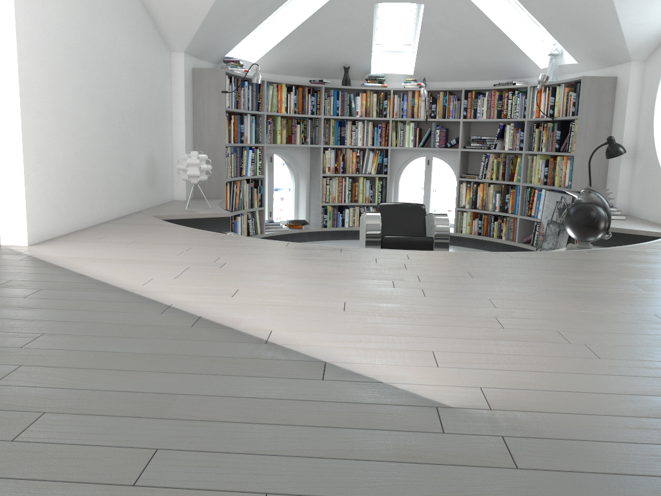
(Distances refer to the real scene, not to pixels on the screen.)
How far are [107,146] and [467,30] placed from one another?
14.6ft

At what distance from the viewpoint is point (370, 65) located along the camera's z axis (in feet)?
25.0

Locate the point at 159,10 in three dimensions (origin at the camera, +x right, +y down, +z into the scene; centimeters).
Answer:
(-151, -194, 504)

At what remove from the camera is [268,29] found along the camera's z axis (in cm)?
679

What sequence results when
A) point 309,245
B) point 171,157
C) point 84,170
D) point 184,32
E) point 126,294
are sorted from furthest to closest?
point 171,157
point 184,32
point 84,170
point 309,245
point 126,294

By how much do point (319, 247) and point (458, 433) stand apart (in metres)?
2.29

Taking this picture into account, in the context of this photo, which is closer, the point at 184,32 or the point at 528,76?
the point at 184,32

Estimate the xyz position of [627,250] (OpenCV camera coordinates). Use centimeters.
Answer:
(192, 13, 370)

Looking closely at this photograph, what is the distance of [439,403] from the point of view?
146 centimetres

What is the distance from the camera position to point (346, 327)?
80.3 inches

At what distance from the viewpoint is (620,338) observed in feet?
6.57

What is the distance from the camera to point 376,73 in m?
7.77

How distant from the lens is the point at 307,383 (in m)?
1.56

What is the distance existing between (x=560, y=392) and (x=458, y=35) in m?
6.09

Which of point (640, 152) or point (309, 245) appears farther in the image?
point (640, 152)

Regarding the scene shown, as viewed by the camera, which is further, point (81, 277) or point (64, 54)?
point (64, 54)

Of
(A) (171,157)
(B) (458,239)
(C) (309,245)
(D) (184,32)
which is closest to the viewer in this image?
(C) (309,245)

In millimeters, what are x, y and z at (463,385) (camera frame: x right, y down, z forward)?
(365, 426, 1573)

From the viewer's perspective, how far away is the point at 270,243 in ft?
11.9

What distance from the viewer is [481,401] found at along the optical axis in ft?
4.86

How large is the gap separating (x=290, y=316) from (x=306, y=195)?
229 inches

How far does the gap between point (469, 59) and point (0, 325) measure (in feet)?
21.3

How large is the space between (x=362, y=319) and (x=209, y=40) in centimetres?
448
